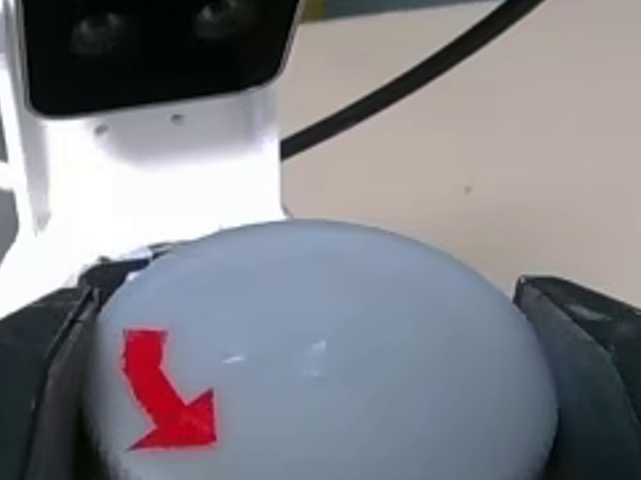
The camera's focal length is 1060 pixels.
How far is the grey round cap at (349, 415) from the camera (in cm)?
10.9
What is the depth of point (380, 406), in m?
0.107
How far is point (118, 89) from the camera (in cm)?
17.9
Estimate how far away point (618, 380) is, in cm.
9.8
